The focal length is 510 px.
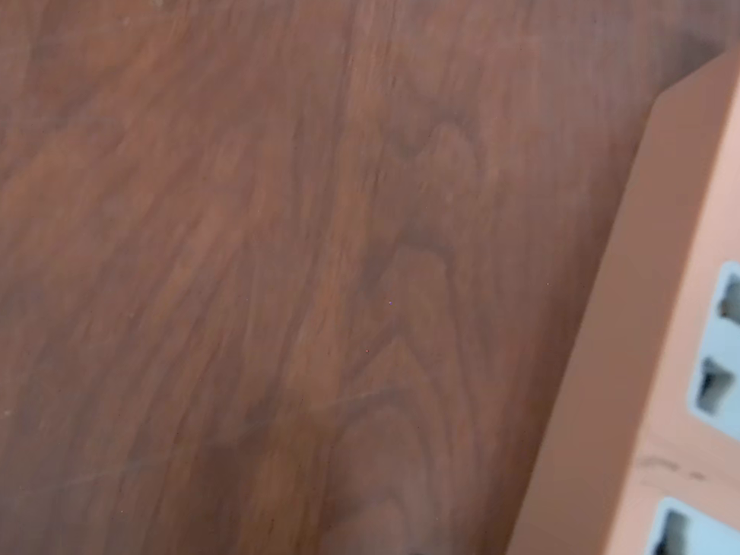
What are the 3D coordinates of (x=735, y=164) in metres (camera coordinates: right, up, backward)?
(0.081, 0.024, -0.118)

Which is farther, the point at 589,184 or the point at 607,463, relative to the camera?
the point at 589,184

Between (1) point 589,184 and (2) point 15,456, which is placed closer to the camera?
(2) point 15,456

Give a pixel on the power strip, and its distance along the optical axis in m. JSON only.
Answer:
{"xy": [734, 410], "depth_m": 0.107}

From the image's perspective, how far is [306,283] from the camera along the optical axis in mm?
120

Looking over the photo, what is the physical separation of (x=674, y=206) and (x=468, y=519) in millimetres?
84

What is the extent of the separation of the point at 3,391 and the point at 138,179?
0.164ft

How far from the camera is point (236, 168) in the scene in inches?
4.77

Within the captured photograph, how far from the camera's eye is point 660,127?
14.4cm

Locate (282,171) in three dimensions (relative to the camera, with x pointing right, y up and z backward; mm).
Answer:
(-22, 24, -124)

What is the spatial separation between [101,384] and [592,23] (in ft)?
0.524

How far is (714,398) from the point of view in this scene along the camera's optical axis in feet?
0.353

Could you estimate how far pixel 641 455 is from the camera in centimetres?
10.0

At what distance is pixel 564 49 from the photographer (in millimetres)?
149

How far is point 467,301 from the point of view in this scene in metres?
0.129

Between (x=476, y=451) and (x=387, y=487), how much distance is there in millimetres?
23

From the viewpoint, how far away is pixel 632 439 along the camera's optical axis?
0.102m

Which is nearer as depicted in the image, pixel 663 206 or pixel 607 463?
pixel 607 463
